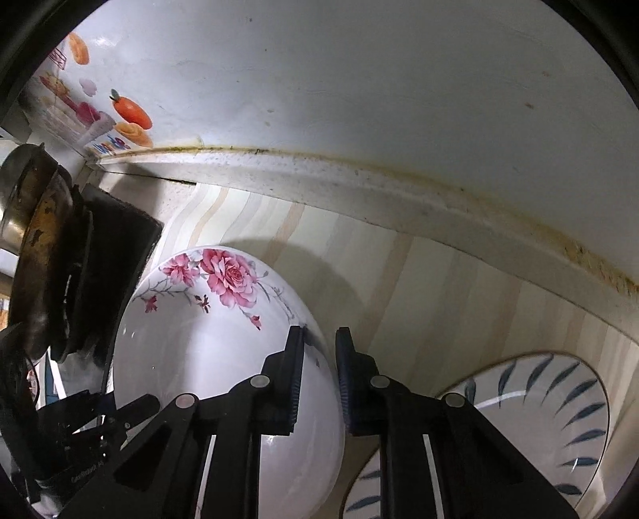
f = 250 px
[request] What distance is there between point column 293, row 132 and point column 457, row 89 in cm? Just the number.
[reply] 9.6
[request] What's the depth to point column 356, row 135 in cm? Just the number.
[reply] 11.3
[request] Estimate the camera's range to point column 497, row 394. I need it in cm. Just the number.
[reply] 11.1
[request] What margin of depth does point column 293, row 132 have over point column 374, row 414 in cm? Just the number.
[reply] 6.7
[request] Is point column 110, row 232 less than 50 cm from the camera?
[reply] Yes.
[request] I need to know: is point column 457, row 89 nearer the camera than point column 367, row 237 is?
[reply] Yes.
